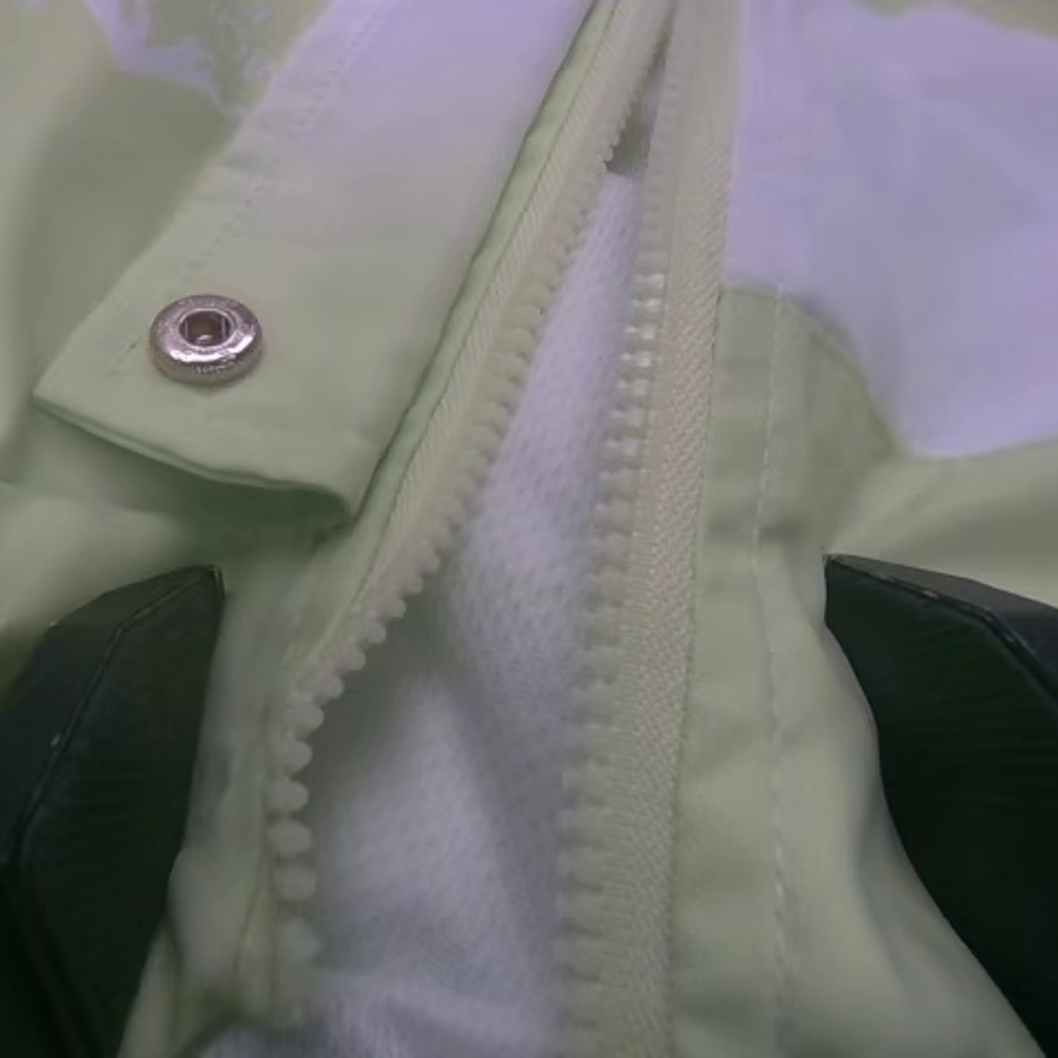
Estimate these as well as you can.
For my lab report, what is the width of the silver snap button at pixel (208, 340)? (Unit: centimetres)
1.2cm
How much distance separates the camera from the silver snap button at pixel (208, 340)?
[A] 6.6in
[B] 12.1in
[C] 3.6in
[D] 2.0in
C
